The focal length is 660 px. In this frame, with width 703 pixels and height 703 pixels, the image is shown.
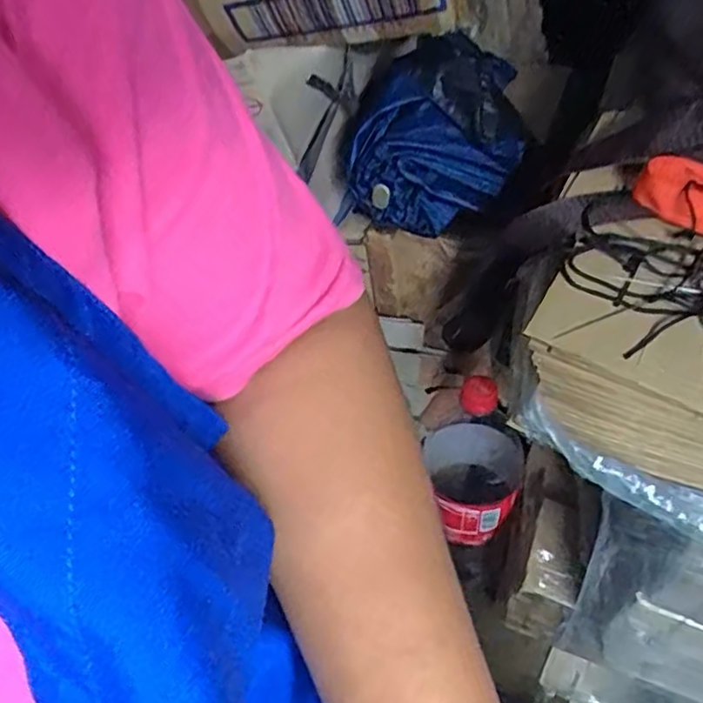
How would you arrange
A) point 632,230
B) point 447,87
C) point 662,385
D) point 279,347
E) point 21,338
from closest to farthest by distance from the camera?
point 21,338, point 279,347, point 662,385, point 632,230, point 447,87

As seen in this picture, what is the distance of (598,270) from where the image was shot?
0.386 meters

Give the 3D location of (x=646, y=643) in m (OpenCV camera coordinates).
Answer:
(0.199, 0.197, 0.447)

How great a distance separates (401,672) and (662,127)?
35.5 cm

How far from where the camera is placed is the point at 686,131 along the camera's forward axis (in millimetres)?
405

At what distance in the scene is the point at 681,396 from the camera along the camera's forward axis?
34.3 cm

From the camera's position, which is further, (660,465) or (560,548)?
(560,548)

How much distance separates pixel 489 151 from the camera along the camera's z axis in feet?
1.729

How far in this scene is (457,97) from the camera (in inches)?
20.62

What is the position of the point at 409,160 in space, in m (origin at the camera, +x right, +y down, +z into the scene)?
(0.045, -0.150, 0.522)

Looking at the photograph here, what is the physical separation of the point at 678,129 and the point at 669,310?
0.114m

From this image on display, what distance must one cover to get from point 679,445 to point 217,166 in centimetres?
27.9

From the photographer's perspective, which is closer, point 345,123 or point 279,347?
point 279,347

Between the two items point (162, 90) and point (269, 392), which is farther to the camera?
point (269, 392)

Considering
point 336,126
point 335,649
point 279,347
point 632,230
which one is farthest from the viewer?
point 336,126

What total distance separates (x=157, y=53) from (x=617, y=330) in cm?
27.7

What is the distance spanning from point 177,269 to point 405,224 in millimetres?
369

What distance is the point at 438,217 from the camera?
0.539 metres

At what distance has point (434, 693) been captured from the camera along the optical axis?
0.671 feet

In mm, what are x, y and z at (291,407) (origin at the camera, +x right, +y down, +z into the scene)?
(-22, 20, 242)

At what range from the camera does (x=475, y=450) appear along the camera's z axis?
67.2cm

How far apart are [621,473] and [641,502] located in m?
0.020

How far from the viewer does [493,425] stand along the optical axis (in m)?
0.636
